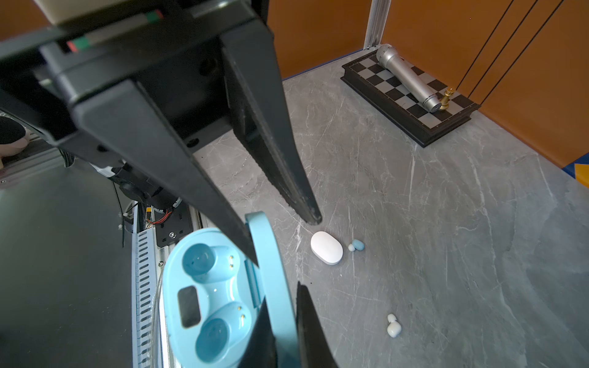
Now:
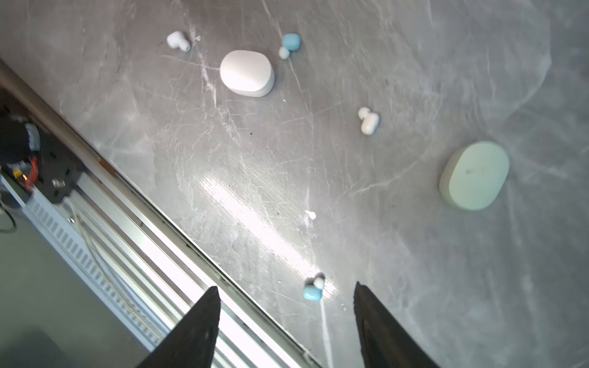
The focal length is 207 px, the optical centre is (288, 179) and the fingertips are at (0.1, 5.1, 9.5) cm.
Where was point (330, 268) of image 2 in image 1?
out of view
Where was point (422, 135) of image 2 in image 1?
[430, 362]
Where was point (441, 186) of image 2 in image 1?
out of view
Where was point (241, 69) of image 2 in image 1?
[324, 244]
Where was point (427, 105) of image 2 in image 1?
[436, 340]
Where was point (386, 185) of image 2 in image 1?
out of view
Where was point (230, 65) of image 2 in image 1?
[319, 237]
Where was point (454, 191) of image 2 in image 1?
out of view
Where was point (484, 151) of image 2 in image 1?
out of view
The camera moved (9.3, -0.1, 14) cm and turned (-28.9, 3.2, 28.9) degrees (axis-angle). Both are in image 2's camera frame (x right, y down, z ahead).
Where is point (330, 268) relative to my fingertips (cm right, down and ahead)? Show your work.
Match in image 1: out of view, so can't triangulate
Estimated depth ≈ 23.5 cm
Right of the camera ≈ 4.9 cm
Down from the camera ≈ 9.5 cm
Offset = (right, down, depth) - fingertips = (4.9, 9.5, 23.5) - (0.1, 5.1, 9.5) = (4.8, 4.4, 14.0) cm
Between the fingers? no
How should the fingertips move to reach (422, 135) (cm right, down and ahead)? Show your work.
Match in image 1: (430, 362)
Lens distortion: small, but non-square pixels can throw off triangulation
Estimated depth ≈ 21.6 cm
Right of the camera ≈ 14.1 cm
Down from the camera ≈ -4.3 cm
Offset = (right, down, depth) - fingertips = (14.1, -4.3, 21.6) - (0.1, 5.1, 9.5) = (14.0, -9.4, 12.1) cm
Between the fingers? no
